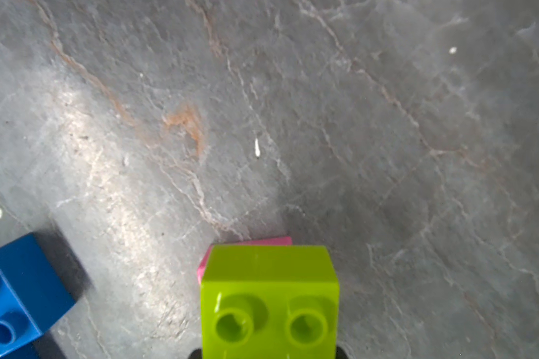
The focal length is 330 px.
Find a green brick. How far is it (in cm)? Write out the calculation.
Location: (267, 286)
Edge pixels: (202, 358), (334, 358)
Apparent size = 334 - 202 = 132 px
True size ≈ 3.1 cm
Distance = focal length × true size / apparent size = 330 × 3.1 / 132 = 7.8 cm
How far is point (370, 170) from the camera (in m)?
0.117
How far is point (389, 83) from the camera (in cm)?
11.2
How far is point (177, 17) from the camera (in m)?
0.111
